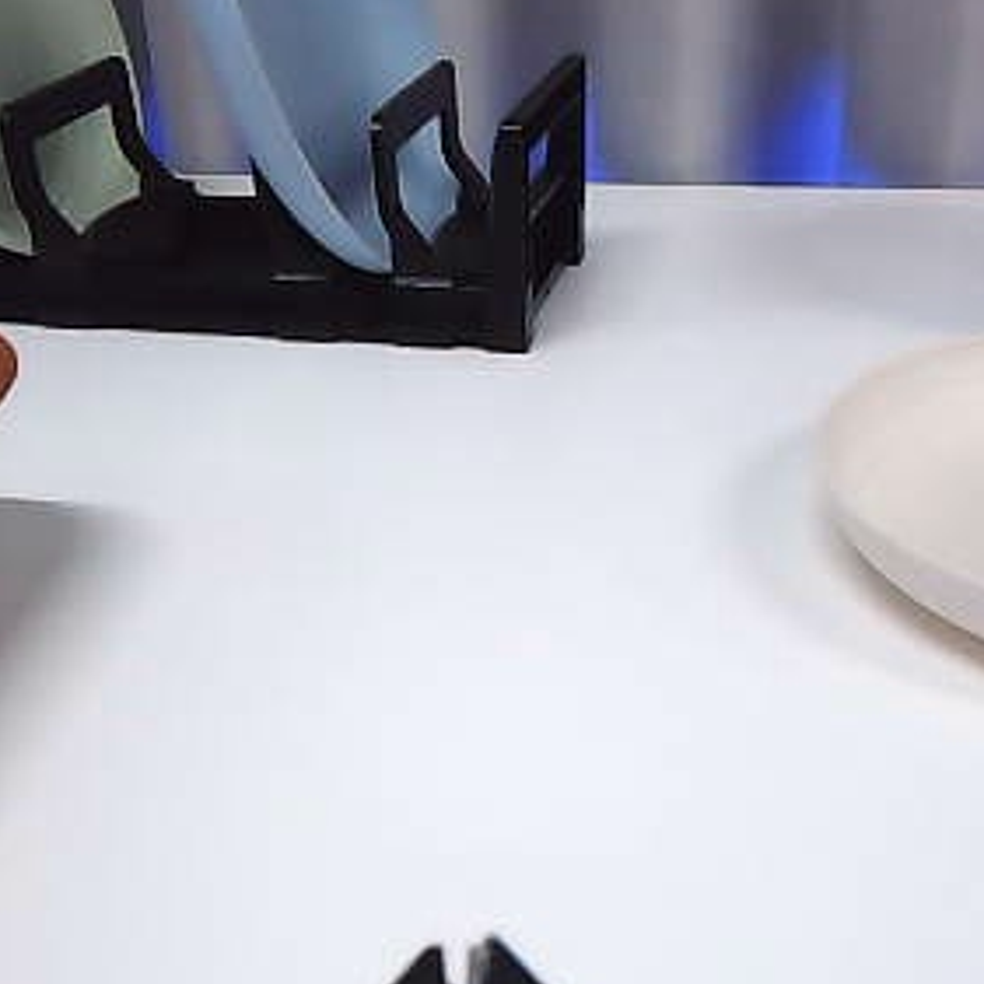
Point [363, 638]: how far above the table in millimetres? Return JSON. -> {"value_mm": 0}
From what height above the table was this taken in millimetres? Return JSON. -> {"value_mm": 200}
